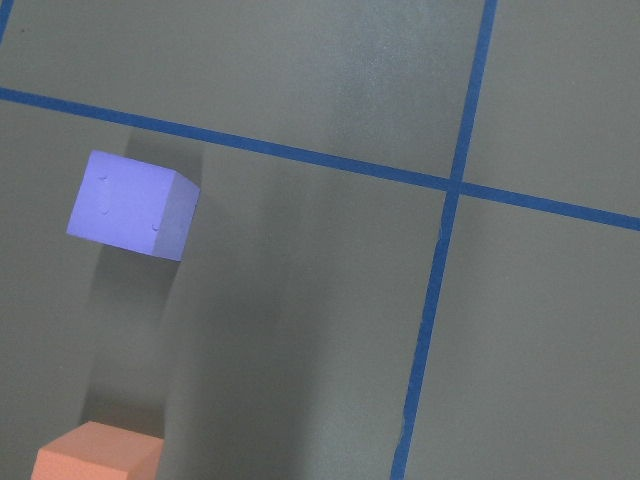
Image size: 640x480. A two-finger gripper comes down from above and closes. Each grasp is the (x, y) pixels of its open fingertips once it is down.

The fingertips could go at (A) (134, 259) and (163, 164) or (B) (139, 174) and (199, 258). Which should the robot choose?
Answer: A

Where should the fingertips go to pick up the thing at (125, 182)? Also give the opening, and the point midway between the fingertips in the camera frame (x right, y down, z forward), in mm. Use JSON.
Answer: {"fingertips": [[119, 257], [151, 160]], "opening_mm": 76, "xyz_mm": [-135, -23, 343]}

